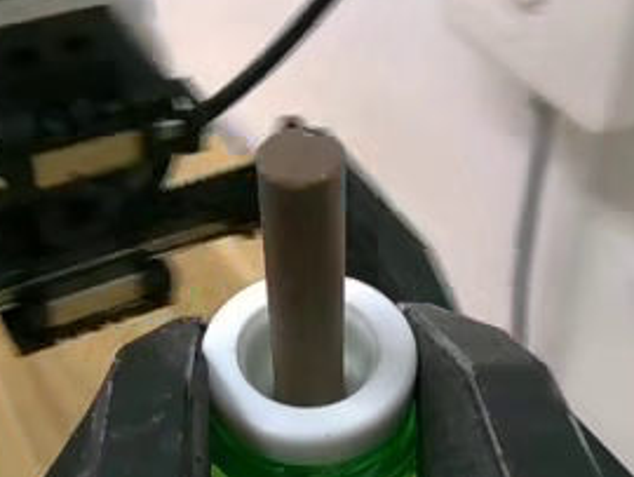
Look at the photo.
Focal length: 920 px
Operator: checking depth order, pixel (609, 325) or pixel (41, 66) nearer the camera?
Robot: pixel (41, 66)
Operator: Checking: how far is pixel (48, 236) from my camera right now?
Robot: 166 mm
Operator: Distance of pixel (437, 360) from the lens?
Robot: 88 mm
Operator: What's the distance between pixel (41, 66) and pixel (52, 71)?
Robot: 2 mm
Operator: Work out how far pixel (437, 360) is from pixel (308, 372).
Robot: 12 mm
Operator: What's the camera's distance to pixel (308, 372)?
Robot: 87 mm
